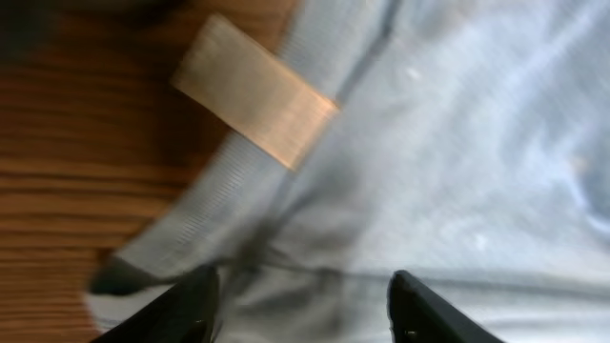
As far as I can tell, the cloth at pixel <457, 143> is 12.4 cm from the camera.
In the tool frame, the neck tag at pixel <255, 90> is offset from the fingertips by 1.6 cm to the left, 5.1 cm up and 3.5 cm forward.
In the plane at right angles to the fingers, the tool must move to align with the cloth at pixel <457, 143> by 6.2 cm to the right and 2.8 cm up.
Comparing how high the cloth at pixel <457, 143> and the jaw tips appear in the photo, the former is higher.
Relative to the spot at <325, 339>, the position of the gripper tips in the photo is higher.
